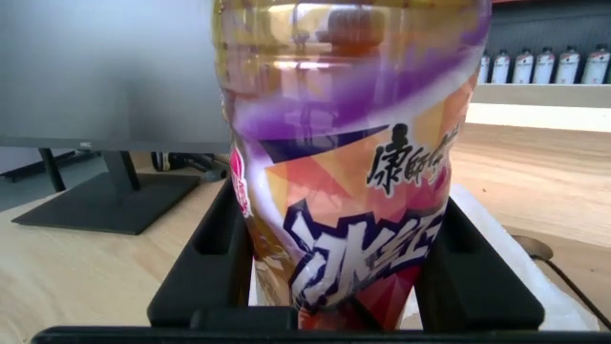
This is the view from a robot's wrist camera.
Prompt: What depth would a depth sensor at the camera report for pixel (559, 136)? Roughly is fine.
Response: 14 inches

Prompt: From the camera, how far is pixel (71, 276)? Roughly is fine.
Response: 15 inches

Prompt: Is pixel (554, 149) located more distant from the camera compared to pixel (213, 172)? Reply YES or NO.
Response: NO

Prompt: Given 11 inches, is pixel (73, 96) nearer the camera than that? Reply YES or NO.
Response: NO

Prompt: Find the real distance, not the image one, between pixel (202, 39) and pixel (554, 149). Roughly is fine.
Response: 18 inches

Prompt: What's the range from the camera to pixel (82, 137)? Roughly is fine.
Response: 20 inches

